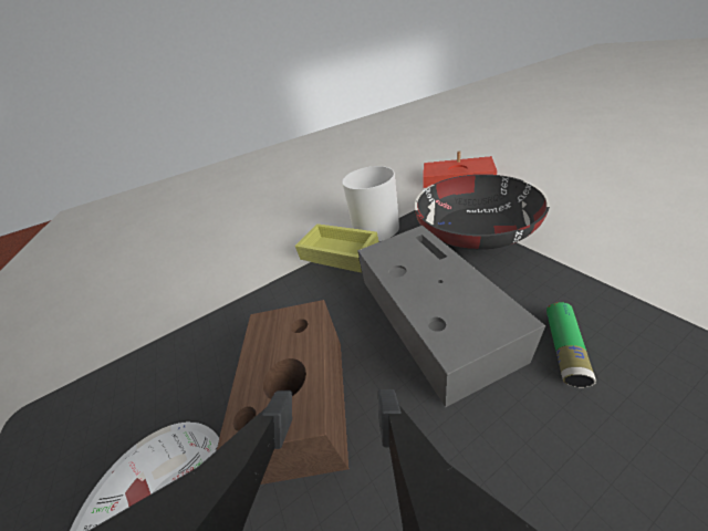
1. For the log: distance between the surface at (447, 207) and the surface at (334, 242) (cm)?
16
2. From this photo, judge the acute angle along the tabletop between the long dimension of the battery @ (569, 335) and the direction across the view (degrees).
73
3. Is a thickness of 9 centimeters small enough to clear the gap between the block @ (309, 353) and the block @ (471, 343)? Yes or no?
No
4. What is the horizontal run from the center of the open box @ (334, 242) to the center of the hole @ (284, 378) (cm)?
21
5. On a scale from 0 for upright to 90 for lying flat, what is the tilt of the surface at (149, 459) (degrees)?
35
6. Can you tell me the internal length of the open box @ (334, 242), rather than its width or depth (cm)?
8
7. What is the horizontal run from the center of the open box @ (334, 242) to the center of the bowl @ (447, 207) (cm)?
17
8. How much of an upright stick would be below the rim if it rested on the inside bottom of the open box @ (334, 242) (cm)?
2
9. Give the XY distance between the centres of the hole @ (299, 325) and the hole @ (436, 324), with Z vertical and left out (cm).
10
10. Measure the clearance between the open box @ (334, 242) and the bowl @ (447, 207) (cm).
5
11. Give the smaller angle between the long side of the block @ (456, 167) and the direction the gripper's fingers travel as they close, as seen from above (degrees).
13
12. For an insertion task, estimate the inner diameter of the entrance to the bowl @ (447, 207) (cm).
14
